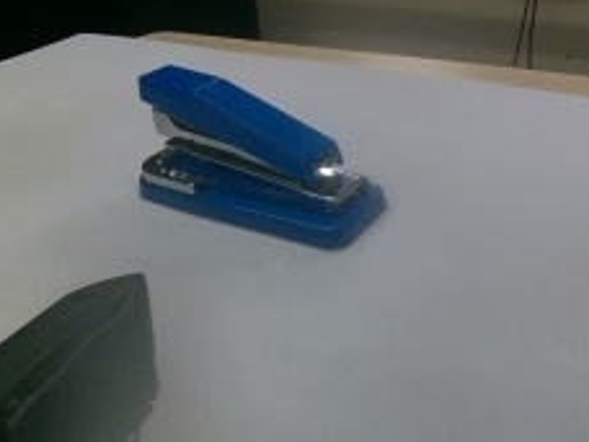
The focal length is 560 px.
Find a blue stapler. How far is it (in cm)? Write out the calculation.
Location: (246, 169)
Opposite edges: (239, 223), (272, 107)
Span in the image = √((272 − 239)² + (223 − 107)²) = 121 px
True span ≈ 5.8 cm
Depth = focal length × true span ÷ span in the image = 560 × 5.8 ÷ 121 = 26.8 cm
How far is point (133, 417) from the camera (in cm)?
8.2
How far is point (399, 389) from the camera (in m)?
0.188
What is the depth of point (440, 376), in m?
0.191
